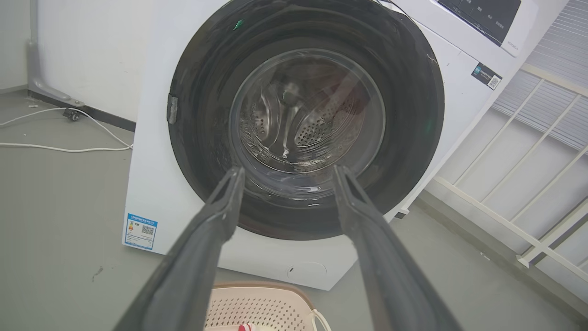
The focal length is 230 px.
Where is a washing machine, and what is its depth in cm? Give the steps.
Pixel: (296, 86)
Edges: (139, 103), (455, 148)
Apparent size = sqrt((455 - 139)**2 + (148 - 103)**2) = 319 px
Real size ~ 63.5 cm
Depth = focal length * real size / apparent size = 230 * 63.5 / 319 = 45.8 cm
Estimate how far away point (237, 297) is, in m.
0.493
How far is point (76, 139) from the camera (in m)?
0.843
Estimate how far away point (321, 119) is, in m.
0.483
